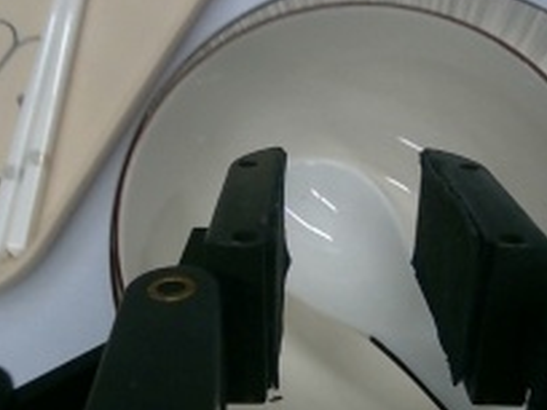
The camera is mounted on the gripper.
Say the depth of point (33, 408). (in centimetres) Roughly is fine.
6cm.
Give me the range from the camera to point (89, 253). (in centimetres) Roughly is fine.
21cm.
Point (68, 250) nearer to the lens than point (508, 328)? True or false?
False.
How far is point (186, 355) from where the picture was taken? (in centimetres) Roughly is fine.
6cm.
